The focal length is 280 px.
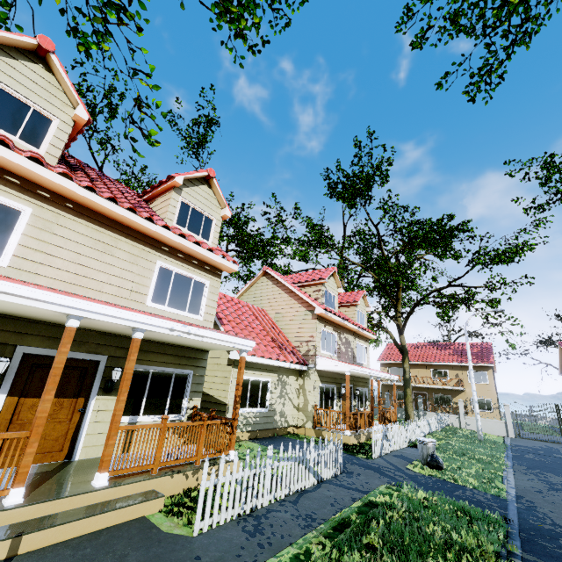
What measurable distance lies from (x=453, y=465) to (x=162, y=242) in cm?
1358

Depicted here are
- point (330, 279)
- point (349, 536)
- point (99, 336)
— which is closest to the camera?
point (349, 536)

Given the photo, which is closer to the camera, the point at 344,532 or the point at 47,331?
the point at 344,532

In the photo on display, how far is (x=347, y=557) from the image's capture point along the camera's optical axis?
4.29m

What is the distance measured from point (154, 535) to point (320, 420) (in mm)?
11192

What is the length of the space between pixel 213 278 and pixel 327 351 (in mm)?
8923

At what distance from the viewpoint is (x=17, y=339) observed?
5.71 meters

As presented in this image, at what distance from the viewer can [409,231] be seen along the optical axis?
21.1 meters

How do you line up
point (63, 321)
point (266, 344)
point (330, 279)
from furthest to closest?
point (330, 279)
point (266, 344)
point (63, 321)

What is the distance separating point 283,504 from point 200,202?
29.9 feet

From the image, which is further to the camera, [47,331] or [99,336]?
[99,336]

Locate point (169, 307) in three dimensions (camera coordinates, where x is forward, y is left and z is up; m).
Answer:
(8.54, 3.40, -0.81)

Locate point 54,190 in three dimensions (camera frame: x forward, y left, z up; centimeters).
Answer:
(652, 525, 209)

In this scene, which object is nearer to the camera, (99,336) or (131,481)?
(131,481)

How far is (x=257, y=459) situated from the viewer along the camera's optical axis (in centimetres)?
593

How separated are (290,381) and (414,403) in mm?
29914

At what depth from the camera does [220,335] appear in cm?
739

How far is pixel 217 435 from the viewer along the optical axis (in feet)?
23.5

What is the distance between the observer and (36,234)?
6195 millimetres

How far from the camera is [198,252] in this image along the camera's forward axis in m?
9.11

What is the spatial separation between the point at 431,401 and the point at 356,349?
77.9 ft

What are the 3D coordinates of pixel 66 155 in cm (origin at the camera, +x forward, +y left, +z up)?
(967, 739, 431)

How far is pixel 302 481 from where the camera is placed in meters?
7.05
